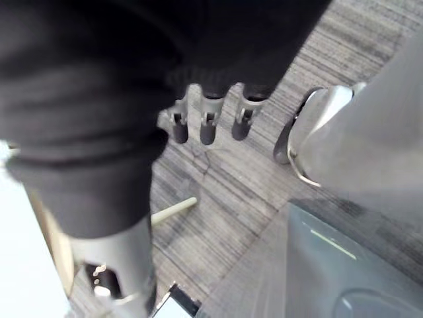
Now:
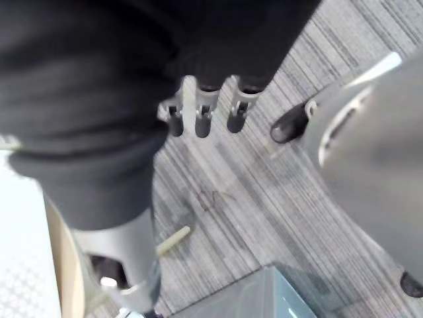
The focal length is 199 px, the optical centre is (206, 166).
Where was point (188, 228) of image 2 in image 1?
[193, 198]
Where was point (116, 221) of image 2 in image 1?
on the gripper
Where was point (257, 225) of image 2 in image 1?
[258, 168]
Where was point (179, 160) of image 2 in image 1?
hidden
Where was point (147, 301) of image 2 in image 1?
on the gripper
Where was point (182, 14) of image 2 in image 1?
on the gripper
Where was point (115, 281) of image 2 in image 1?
on the gripper
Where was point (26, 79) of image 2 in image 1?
on the gripper
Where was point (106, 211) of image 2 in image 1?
on the gripper
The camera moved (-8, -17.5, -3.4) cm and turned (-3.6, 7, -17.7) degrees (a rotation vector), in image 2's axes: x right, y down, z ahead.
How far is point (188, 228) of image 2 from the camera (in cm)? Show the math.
Same point in image 1: (193, 198)
Lens distortion: small
Without the rotation = (193, 198) rotated by (3.6, -7, 17.7) degrees = (161, 177)
Disparity in y = 177 - 228 = -51 px
Pixels from centre = 177 - 166 = 11 px
Depth = (focal length * move down - pixels from centre * move ahead) / disparity = (199 * (-17.5) - 11 * (-3.4)) / (-51) = (-3482.5 - (-37.4)) / (-51) = -3445.1 / (-51) = 67.6 cm
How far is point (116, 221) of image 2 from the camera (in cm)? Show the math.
Same point in image 1: it moves with the camera, so can't triangulate
Depth by eye ~ 5.9 cm
